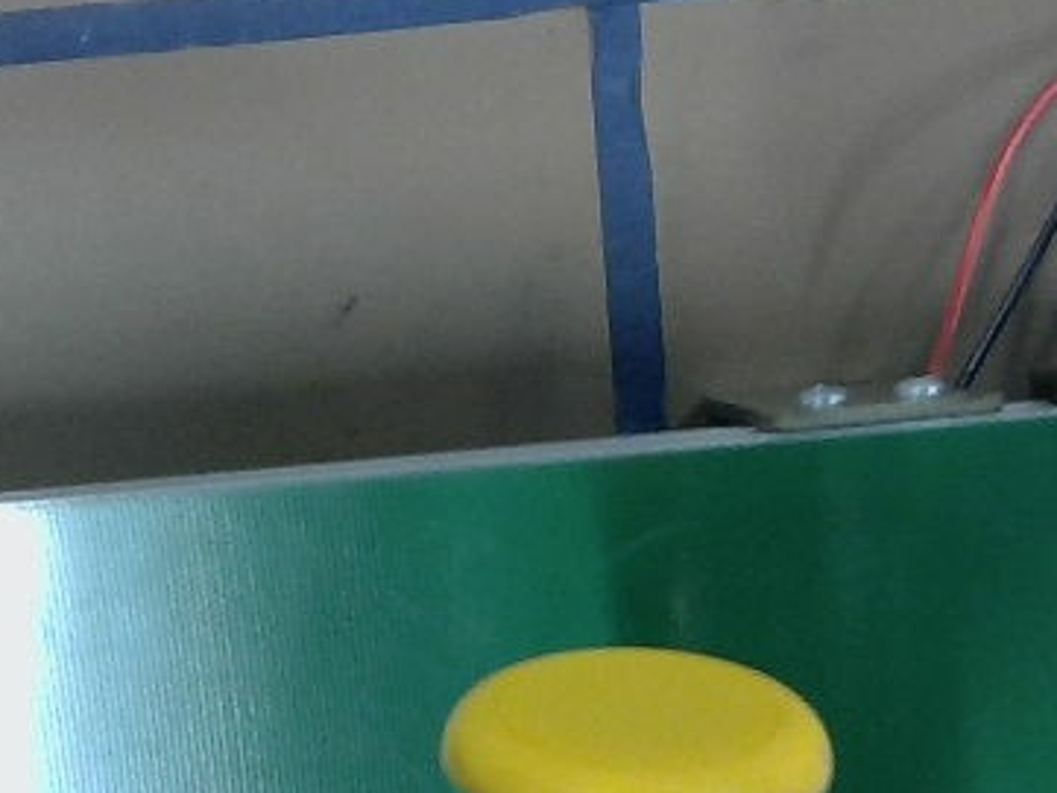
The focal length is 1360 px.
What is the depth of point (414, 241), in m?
0.265
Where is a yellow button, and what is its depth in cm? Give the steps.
Location: (636, 762)
Opposite edges: (443, 760), (830, 760)
Size in pixels = 830 - 443 = 387 px
True size ~ 4.3 cm
Distance = focal length * true size / size in pixels = 1360 * 4.3 / 387 = 15.1 cm
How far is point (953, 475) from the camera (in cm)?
19.5
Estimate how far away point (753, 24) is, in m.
0.261
